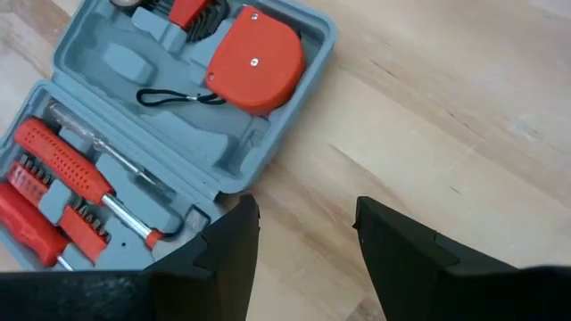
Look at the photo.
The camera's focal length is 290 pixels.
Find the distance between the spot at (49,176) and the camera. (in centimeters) Around 22.9 cm.
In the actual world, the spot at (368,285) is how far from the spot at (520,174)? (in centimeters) Around 10.3 cm.
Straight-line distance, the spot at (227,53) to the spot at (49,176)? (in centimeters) Around 17.7 cm.
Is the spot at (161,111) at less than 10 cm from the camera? No.
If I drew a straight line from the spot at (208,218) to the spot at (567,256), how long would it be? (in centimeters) Around 19.2 cm.
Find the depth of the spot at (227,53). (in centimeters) Around 18.6 cm.
